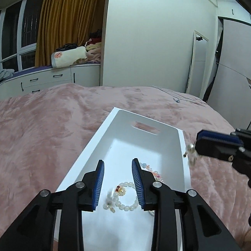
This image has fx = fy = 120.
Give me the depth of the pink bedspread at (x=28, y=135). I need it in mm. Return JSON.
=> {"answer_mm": 256}
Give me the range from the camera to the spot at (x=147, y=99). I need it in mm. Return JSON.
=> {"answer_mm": 619}
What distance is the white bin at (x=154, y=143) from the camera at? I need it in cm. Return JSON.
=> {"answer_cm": 32.1}
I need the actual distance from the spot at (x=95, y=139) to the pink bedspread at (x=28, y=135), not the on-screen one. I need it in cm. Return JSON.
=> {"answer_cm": 23.5}
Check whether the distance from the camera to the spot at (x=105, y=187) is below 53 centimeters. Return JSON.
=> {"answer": true}
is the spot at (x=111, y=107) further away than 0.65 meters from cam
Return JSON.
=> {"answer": false}
